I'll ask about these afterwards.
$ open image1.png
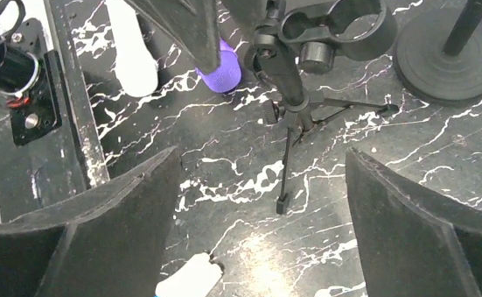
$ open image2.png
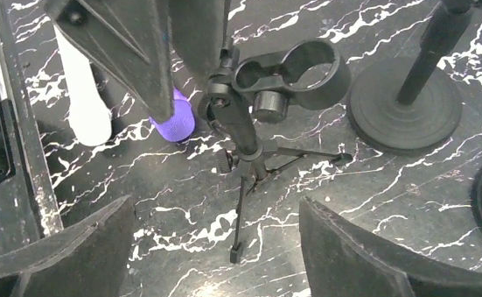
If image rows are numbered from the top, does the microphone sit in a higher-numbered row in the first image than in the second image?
no
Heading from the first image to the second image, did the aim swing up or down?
up
